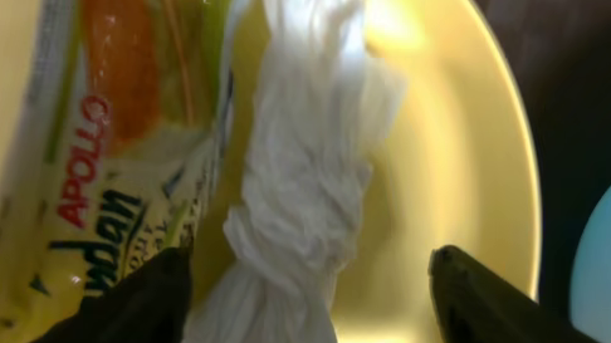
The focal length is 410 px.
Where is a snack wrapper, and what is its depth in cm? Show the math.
Pixel: (107, 187)
Endpoints: (23, 113), (219, 161)
Apparent size = √((219 − 23)² + (161 − 113)²) = 202 px
Actual size ≈ 4.8 cm
Distance = focal length × actual size ÷ apparent size = 410 × 4.8 ÷ 202 = 9.7 cm
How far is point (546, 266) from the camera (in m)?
0.12
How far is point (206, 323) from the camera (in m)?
0.10
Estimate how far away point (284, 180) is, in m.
0.09
